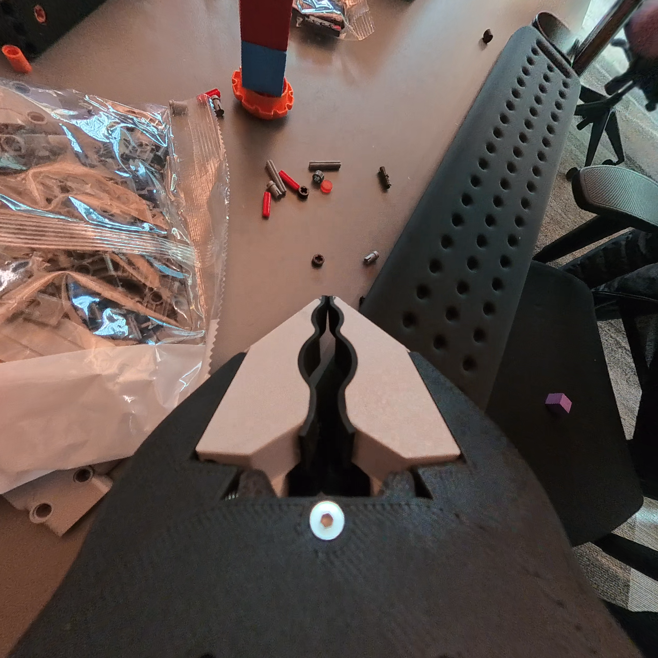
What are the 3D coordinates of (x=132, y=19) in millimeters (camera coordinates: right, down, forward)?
(-125, -197, 176)

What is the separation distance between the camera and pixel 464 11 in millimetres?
298

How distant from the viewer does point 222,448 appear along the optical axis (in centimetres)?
6.5

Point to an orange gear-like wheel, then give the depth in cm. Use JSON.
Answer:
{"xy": [262, 98], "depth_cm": 17.8}

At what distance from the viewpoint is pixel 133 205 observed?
0.444 ft

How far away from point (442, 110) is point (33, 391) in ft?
1.108

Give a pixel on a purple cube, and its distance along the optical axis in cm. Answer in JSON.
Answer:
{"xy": [558, 404], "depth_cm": 49.3}

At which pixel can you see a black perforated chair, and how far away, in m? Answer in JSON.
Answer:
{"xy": [477, 213], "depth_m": 0.197}

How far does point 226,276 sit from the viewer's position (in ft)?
0.519

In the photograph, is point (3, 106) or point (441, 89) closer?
point (3, 106)

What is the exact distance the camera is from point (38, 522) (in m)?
0.107

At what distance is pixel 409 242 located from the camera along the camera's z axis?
17.8cm

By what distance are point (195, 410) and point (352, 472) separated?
0.089 meters

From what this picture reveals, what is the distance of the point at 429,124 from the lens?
9.47 inches

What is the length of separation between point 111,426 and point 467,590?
121 mm

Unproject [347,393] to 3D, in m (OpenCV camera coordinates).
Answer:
(0.005, 0.019, 0.080)

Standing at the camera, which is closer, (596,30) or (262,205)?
(262,205)

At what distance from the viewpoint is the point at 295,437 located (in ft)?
0.225

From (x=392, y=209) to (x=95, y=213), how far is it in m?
0.177

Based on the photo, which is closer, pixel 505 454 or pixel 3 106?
pixel 505 454
